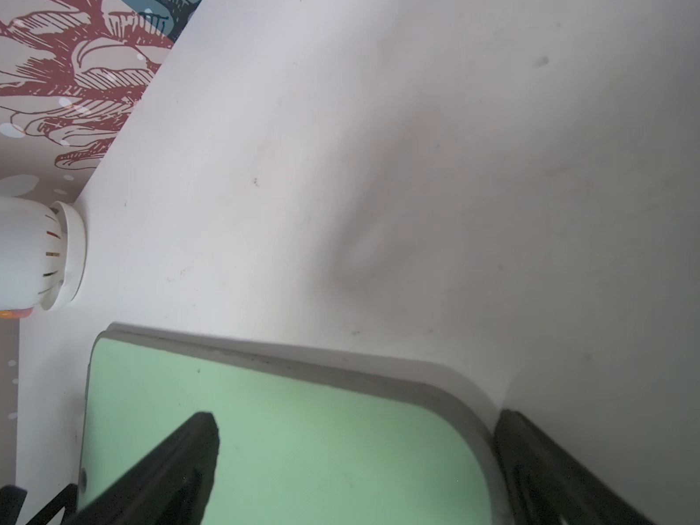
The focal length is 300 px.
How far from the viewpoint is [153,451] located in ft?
0.25

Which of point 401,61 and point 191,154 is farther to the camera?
point 191,154

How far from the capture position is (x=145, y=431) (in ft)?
0.70

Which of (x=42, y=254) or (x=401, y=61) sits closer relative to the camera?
(x=401, y=61)

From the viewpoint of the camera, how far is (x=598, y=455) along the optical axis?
0.08 meters

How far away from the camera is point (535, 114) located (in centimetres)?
10.6

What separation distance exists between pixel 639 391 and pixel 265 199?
0.18 metres

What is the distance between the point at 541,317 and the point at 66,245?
0.45 meters

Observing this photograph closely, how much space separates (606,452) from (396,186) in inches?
4.30

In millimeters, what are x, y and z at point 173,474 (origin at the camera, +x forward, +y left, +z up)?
(75, 44, -49)

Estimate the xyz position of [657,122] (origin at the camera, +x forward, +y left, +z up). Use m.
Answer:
(0.087, -0.093, 0.039)

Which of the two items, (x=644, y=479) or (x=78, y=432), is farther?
(x=78, y=432)

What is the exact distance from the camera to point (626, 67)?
0.304ft

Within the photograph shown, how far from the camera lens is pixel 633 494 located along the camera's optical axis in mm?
77

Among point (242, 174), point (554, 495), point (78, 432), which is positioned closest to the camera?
point (554, 495)

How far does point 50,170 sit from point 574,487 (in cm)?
55.5

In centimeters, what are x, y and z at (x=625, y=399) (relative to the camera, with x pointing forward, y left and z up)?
(8.0, -7.6, -3.5)

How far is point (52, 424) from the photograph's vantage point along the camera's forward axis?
34.5 cm

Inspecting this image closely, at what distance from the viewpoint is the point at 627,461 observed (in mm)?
79

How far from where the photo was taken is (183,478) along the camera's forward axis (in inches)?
3.12

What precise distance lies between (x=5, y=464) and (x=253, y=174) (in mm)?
601

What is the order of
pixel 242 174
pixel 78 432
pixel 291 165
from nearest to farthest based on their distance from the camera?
pixel 291 165, pixel 242 174, pixel 78 432

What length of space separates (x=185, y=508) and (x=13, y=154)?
47.6 cm
